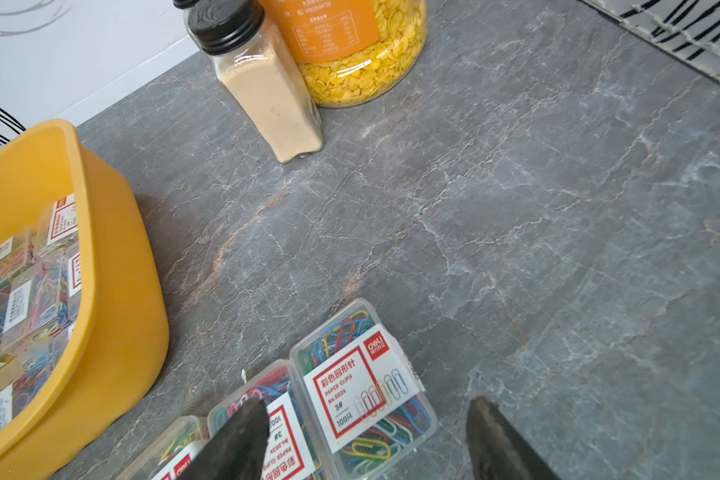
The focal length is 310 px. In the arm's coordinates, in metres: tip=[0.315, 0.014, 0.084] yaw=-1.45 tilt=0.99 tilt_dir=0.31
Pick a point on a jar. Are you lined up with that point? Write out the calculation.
Jar: pixel (234, 32)
Going straight down, the gripper lands at: (398, 414)
Gap right in the picture: about -0.071 m
Gap up in the picture: about 0.175 m
Picture right, in the arm's axes = (cos(yaw), sin(yaw)) = (cos(-1.45), sin(-1.45)) = (0.121, -0.993)
Picture up, in the arm's axes = (-sin(yaw), cos(yaw)) = (0.993, 0.121)
Move = gap right * picture right + gap up * picture up = -0.071 * (0.121, -0.993) + 0.175 * (0.993, 0.121) = (0.165, 0.092) m
Goal = tip + move = (0.315, 0.014) + (0.165, 0.092) = (0.480, 0.106) m
Length of the move = sqrt(0.165^2 + 0.092^2) = 0.189 m
Lined up (within 0.02 m)? 0.189 >= 0.02, so no
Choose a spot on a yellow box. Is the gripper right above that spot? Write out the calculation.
Yellow box: pixel (103, 376)
Going straight down, the gripper lands at: (398, 414)
Gap right in the picture: about -0.156 m
Gap up in the picture: about 0.015 m
Picture right, in the arm's axes = (cos(yaw), sin(yaw)) = (cos(-1.45), sin(-1.45)) = (0.121, -0.993)
Picture up, in the arm's axes = (-sin(yaw), cos(yaw)) = (0.993, 0.121)
Move = gap right * picture right + gap up * picture up = -0.156 * (0.121, -0.993) + 0.015 * (0.993, 0.121) = (-0.004, 0.157) m
Goal = tip + move = (0.315, 0.014) + (-0.004, 0.157) = (0.311, 0.171) m
Length of the move = sqrt((-0.004)^2 + 0.157^2) = 0.157 m
Lined up (within 0.02 m)? 0.157 >= 0.02, so no
